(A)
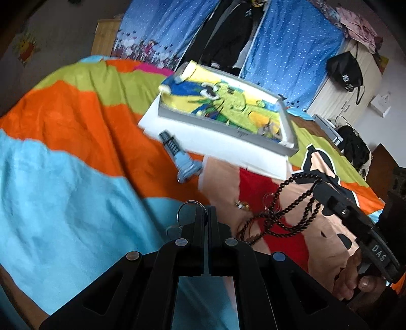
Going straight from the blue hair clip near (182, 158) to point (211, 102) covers 21.9 centimeters.
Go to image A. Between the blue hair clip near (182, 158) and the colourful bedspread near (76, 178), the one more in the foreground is the colourful bedspread.
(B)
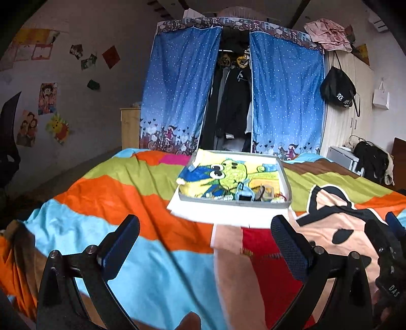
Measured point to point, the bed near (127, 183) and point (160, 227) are 23.4 centimeters apart.
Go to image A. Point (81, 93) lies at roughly 24.1 centimeters from the camera.
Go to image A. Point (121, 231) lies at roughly 14.4 centimeters from the camera.
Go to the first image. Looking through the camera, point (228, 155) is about 32.2 centimeters away.
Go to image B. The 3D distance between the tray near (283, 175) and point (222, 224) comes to 28.5 centimeters.
